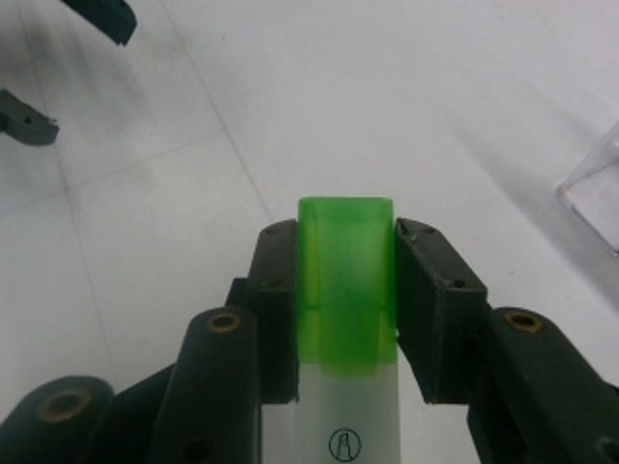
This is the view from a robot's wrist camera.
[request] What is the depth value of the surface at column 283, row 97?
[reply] 25.2 centimeters
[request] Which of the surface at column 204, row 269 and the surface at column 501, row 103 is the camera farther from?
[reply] the surface at column 501, row 103
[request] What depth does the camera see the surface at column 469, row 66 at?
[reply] 26.3 centimeters
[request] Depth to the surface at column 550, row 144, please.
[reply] 23.4 centimeters
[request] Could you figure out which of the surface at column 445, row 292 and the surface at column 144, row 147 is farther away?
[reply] the surface at column 144, row 147
